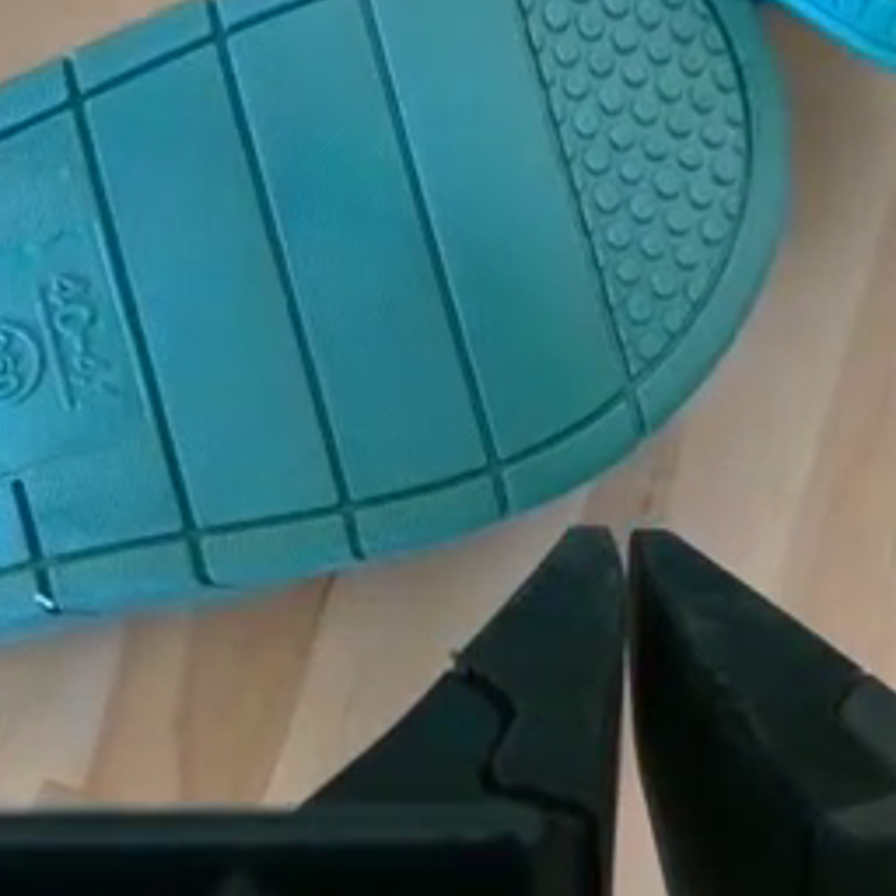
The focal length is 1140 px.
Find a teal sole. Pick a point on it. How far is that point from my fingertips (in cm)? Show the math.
Where the fingertips would meet: at (626, 576), depth ≈ 11.0 cm
Teal sole: at (257, 299), depth ≈ 18.1 cm
Ahead = object depth - fingertip depth = 18.1 - 11.0 = 7.1 cm
Right of the fingertips ≈ -5.2 cm
Down from the fingertips ≈ -3.2 cm
Straight-line distance = √(ahead² + right² + down²) = √(7.1² + (-5.2)² + (-3.2)²) = 9.4 cm
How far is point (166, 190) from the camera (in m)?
0.181
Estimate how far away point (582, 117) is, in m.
0.189
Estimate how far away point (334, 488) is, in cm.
18.0
